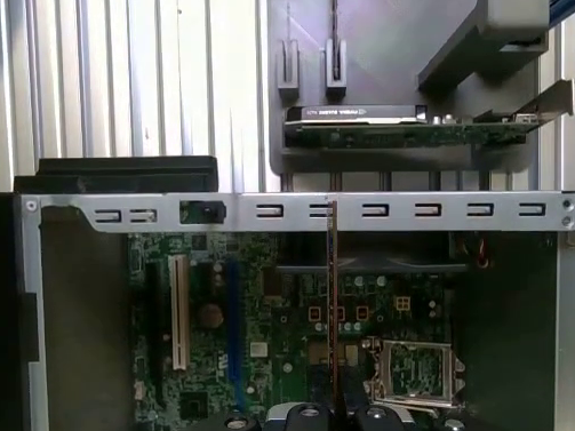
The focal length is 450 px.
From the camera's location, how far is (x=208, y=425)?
4.16 inches

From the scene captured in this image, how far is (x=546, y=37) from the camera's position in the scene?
311 millimetres

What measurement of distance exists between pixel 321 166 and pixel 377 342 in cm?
14.3

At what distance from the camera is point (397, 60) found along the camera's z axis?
35.1cm

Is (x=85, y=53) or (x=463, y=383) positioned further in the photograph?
(x=85, y=53)

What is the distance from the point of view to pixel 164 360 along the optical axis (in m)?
0.349

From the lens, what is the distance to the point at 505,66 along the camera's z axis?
0.336 m

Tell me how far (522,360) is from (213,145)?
261 millimetres

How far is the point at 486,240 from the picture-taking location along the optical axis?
0.277 meters

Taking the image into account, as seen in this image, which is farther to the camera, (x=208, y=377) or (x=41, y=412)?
(x=208, y=377)

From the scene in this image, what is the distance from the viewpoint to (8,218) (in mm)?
196

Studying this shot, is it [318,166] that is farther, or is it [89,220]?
[318,166]

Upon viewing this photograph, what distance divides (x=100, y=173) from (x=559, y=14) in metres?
0.278

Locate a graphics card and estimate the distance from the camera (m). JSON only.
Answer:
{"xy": [404, 130], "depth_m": 0.289}

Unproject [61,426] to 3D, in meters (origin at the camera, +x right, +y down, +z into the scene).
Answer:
(-0.130, 0.122, 0.256)

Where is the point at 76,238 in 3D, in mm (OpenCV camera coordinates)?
(-132, 14, 284)

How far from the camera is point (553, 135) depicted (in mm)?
355

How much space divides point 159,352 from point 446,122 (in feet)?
0.873

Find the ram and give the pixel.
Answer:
(330,294)
